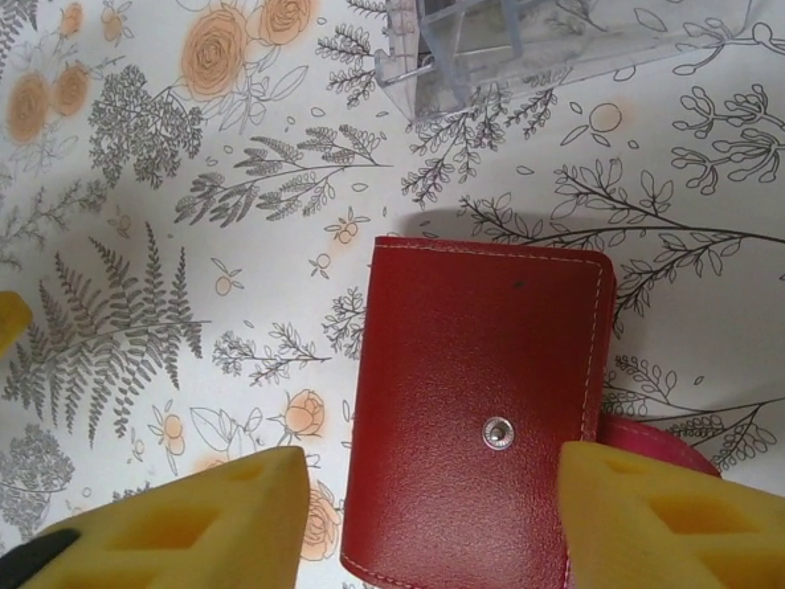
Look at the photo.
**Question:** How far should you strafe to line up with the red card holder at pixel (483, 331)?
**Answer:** 1.5 cm right

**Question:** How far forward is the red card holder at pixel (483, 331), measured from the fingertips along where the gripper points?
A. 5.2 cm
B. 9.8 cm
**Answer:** A.

